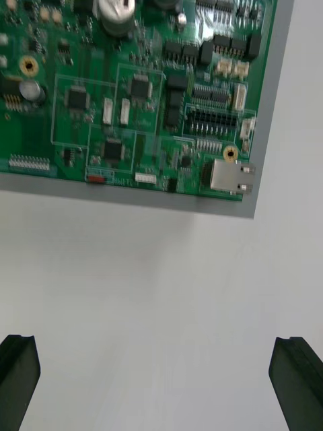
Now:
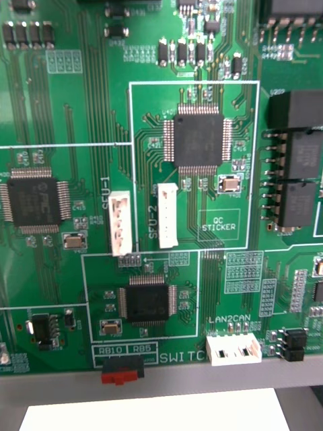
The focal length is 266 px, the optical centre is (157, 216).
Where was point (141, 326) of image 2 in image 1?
[108, 162]
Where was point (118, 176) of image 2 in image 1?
[109, 95]
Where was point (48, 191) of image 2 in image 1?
[83, 96]
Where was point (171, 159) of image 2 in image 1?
[129, 93]
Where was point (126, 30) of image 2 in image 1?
[119, 47]
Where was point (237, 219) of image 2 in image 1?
[152, 121]
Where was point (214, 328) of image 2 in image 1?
[139, 170]
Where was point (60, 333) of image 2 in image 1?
[73, 158]
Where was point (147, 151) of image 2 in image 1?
[121, 88]
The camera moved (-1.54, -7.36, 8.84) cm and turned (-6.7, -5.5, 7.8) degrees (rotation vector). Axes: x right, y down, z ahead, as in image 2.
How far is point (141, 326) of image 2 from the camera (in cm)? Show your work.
Match in image 1: (108, 162)
Lens distortion: small
Corrected for the turn = (108, 162) rotated by (6.7, 5.5, -7.8) degrees = (124, 135)
Parallax in y = 135 − 326 = -191 px
Pixels from centre = 135 − 216 = -81 px
Depth = (focal length × move down − pixels from centre × move ahead) ÷ parallax = (266 × (-7.36) − (-81) × 8.84) ÷ (-191) = (-1957.76 − (-716.04)) ÷ (-191) = -1241.72 ÷ (-191) = 6.5 cm
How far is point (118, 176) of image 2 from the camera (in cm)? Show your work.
Match in image 1: (109, 95)
Lens distortion: small
Corrected for the turn = (109, 95) rotated by (6.7, 5.5, -7.8) degrees = (114, 64)
Parallax in y = 64 − 176 = -112 px
Pixels from centre = 64 − 216 = -152 px
Depth = (focal length × move down − pixels from centre × move ahead) ÷ parallax = (266 × (-7.36) − (-152) × 8.84) ÷ (-112) = (-1957.76 − (-1343.68)) ÷ (-112) = -614.08 ÷ (-112) = 5.5 cm
